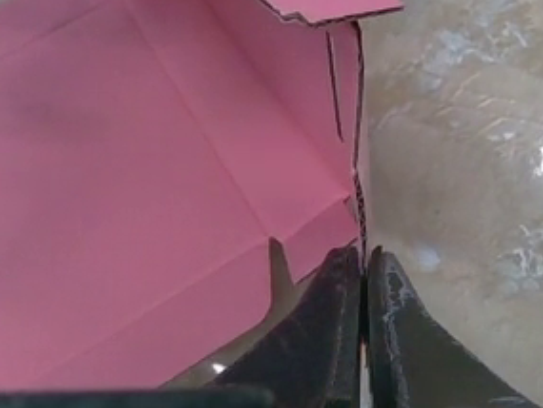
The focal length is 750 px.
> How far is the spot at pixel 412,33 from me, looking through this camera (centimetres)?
23.4 centimetres
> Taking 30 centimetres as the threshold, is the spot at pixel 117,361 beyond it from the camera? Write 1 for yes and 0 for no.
0
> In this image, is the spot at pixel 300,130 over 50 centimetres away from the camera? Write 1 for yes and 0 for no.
0
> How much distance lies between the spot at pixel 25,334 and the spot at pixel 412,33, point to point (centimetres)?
14.6 centimetres
